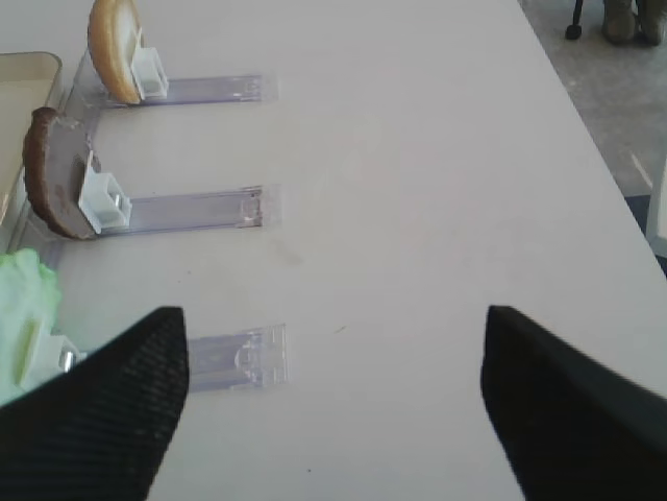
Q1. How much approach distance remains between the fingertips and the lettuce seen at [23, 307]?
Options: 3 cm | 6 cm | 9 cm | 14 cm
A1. 14 cm

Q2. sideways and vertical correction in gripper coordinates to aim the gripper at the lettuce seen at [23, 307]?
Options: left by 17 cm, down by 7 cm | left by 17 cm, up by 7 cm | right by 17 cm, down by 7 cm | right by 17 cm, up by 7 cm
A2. left by 17 cm, down by 7 cm

